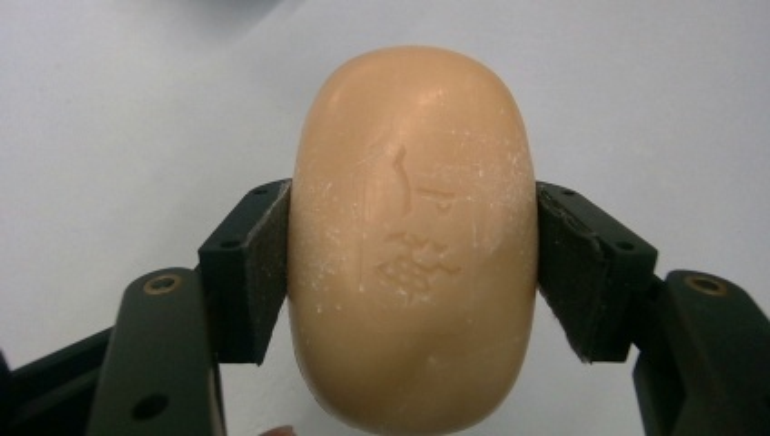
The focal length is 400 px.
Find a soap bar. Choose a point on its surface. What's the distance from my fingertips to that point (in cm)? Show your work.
Where the fingertips would meet: pixel (402, 201), depth ≈ 10.8 cm
Soap bar: pixel (413, 215), depth ≈ 7.6 cm
Forward = object depth - fingertip depth = 7.6 - 10.8 = -3.2 cm
Right of the fingertips ≈ 0.1 cm
Down from the fingertips ≈ 0.4 cm
Total distance = √(forward² + right² + down²) = √((-3.2)² + 0.1² + 0.4²) = 3.2 cm
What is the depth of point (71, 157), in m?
0.192
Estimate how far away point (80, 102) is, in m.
0.199
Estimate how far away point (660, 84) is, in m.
0.210
